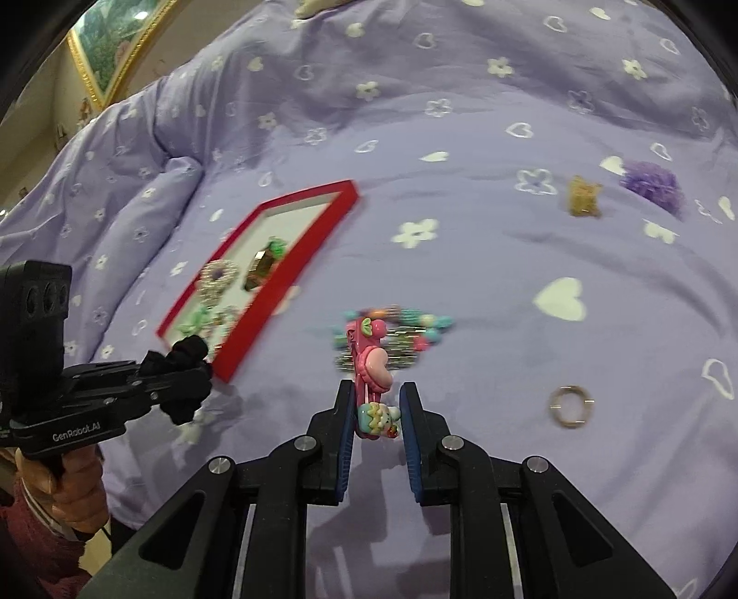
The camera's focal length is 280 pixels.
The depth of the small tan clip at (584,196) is 189 mm.
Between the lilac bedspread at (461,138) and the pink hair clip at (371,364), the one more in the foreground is the pink hair clip.
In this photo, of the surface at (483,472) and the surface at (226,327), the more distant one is the surface at (226,327).
